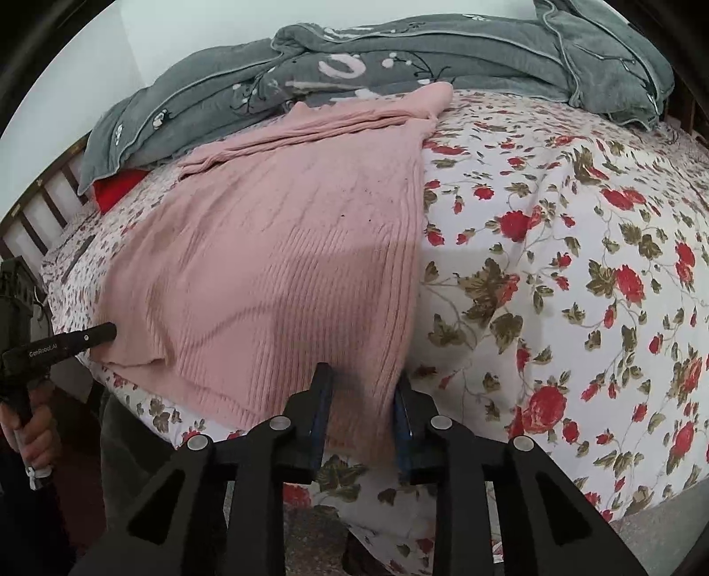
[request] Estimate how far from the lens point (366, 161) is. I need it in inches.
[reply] I'd say 7.0in.
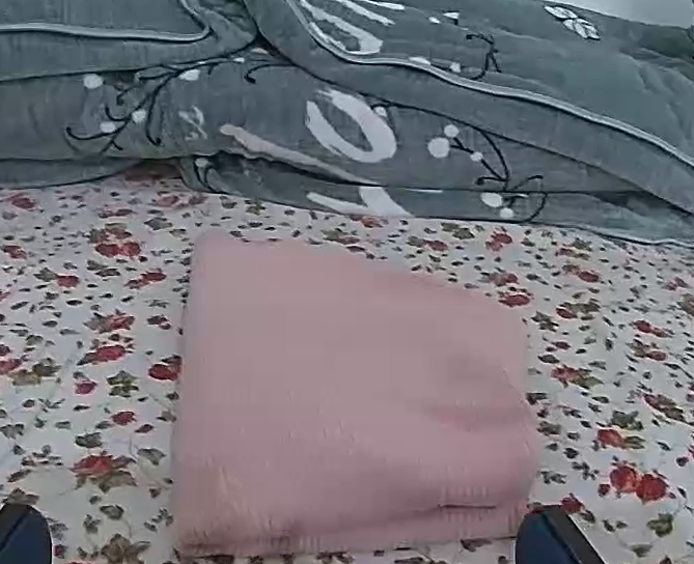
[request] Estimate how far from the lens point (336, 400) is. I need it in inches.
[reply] I'd say 12.3in.
